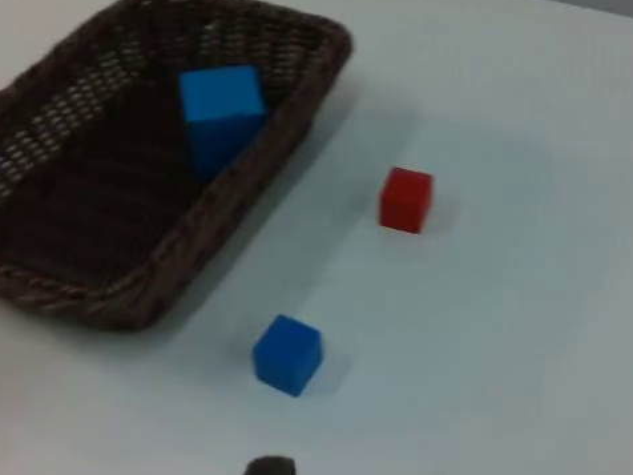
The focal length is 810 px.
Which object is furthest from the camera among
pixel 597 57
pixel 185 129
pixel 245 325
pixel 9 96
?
pixel 597 57

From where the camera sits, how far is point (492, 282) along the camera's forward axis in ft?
1.66

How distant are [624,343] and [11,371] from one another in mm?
356

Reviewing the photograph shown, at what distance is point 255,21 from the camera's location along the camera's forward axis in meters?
0.61

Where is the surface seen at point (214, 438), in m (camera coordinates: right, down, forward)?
(-0.055, 0.109, 0.435)

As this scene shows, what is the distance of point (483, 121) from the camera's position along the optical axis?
2.026ft

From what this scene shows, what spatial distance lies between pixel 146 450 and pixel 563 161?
0.35 metres

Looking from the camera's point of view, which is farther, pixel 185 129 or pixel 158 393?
pixel 185 129

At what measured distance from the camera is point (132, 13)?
62.6 centimetres

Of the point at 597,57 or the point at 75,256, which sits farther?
the point at 597,57

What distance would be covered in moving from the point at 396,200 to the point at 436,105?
0.14 m

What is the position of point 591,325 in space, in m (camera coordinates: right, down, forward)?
(0.163, 0.052, 0.478)

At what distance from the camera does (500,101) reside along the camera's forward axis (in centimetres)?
63.4

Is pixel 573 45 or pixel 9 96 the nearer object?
pixel 9 96

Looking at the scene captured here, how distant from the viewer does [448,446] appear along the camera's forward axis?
0.42m

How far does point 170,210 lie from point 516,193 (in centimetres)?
23.6

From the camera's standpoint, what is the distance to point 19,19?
74.3cm

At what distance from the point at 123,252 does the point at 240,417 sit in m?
0.14

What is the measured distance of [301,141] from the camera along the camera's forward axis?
0.60m

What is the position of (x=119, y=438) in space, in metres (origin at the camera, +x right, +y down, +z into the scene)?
(-0.107, 0.109, 0.438)

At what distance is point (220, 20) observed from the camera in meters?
0.62

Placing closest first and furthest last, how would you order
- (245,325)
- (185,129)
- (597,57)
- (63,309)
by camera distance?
(63,309)
(245,325)
(185,129)
(597,57)

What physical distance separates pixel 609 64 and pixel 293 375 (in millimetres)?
396
